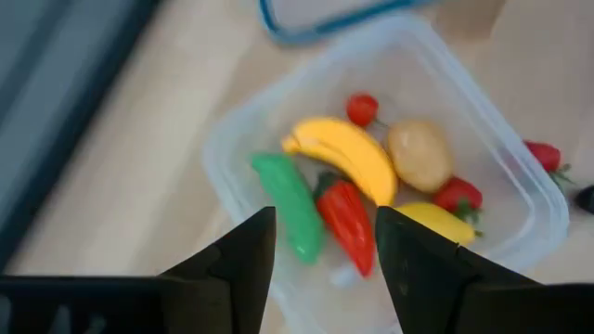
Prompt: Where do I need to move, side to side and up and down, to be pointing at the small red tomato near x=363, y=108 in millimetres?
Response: right 39, then up 21

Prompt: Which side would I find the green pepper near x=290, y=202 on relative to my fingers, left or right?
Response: left

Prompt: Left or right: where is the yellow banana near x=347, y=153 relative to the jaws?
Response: right

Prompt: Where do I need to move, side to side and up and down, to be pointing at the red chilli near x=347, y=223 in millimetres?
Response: right 24, then down 54

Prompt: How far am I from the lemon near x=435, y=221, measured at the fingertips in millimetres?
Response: 118

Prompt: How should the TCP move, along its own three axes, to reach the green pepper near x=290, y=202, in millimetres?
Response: left 18, then down 43, then forward 104

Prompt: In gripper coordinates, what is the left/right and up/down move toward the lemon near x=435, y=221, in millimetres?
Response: right 79, then down 43

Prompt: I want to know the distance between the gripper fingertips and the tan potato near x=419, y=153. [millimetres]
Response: 125

